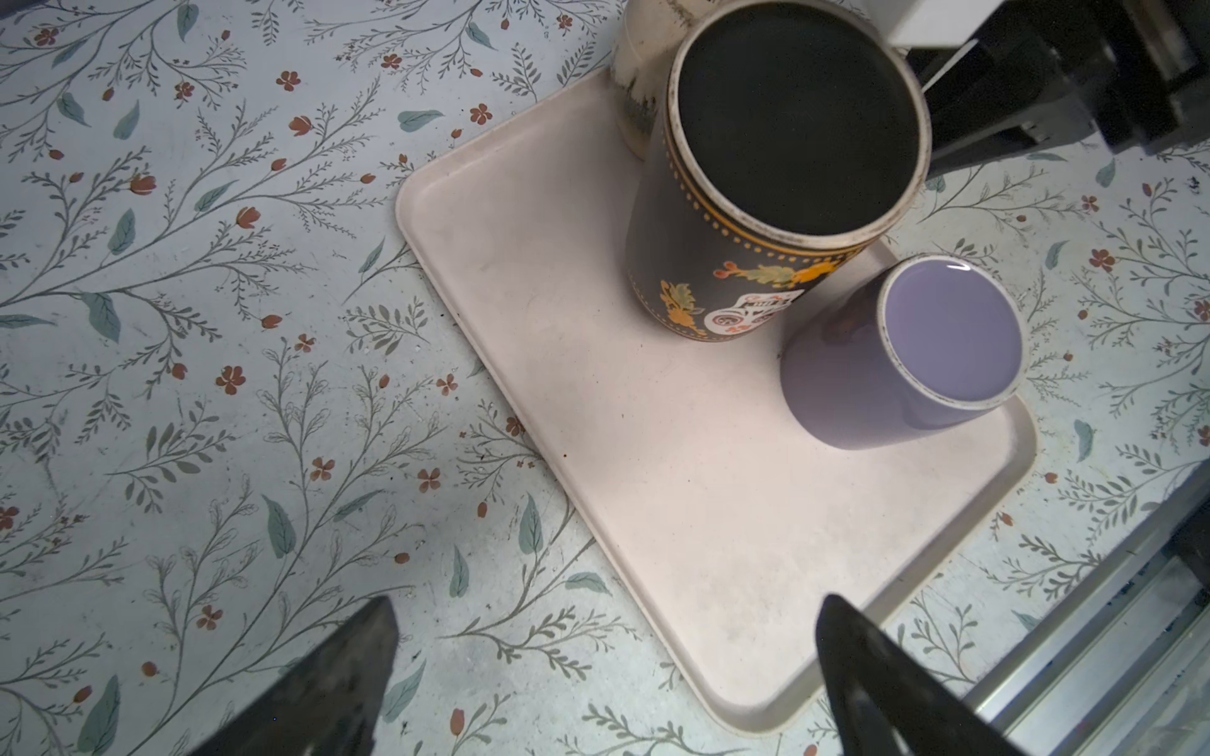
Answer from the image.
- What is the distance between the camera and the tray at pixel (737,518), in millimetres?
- It's 256 mm away.
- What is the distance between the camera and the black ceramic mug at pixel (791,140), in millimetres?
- It's 162 mm away.
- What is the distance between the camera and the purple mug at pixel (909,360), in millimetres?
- It's 195 mm away.
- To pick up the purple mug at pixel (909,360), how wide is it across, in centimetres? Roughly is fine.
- 7 cm wide.
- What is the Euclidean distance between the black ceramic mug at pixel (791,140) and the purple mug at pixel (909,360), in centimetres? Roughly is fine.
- Just about 11 cm.
